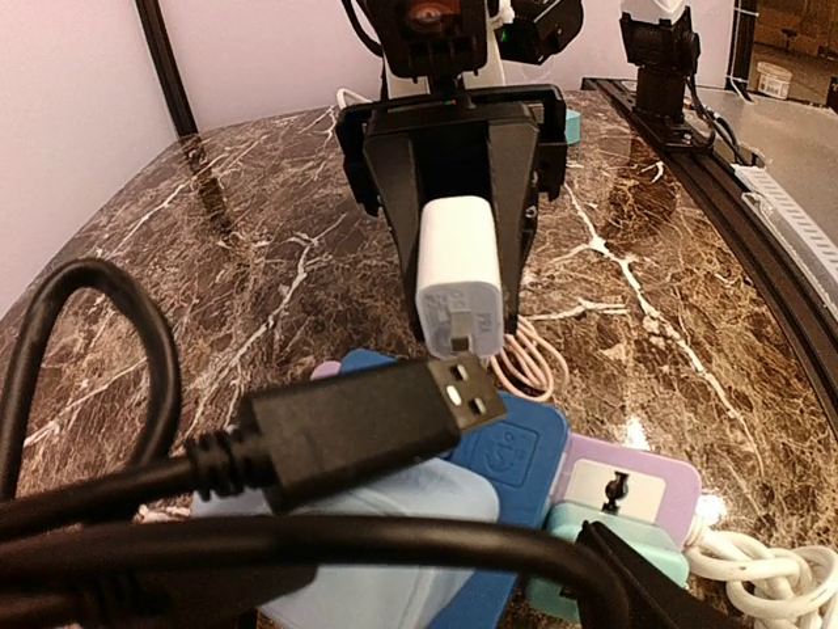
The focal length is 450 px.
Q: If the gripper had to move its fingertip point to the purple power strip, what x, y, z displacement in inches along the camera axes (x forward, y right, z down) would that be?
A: 1.3, 3.6, 0.0
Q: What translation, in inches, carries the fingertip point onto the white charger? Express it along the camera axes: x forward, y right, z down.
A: 1.6, 0.5, -2.6
